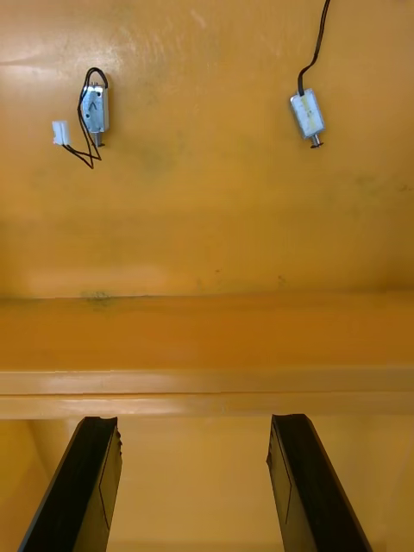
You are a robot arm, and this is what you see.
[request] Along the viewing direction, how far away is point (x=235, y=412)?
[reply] Around 16.7 centimetres.
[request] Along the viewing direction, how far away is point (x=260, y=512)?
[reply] Around 29.9 centimetres.
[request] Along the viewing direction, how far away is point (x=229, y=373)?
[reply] Around 15.9 centimetres.
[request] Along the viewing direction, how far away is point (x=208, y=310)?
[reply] Around 20.3 centimetres.
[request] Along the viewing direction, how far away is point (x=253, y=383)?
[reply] Around 16.0 centimetres.
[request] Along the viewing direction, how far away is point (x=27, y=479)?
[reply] Around 26.3 centimetres.
